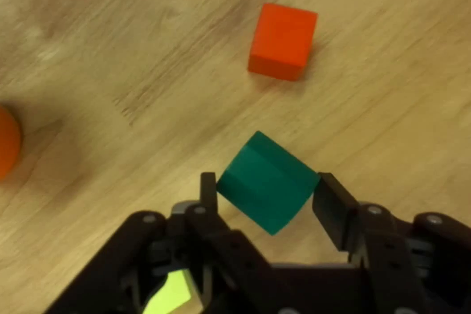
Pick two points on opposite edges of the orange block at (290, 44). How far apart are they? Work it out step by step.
Actual size ≈ 3.3 cm
Endpoints: (253, 36), (311, 49)
Apparent size = √((311 - 253)² + (49 - 36)²) = 59 px
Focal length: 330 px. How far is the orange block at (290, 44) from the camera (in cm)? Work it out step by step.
Depth = focal length × actual size / apparent size = 330 × 3.3 / 59 = 18.5 cm
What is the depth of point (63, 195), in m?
0.218
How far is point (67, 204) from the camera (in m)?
0.217
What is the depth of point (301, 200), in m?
0.156
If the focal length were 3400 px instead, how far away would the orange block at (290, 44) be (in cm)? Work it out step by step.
Depth = focal length × actual size / apparent size = 3400 × 3.3 / 59 = 190.2 cm
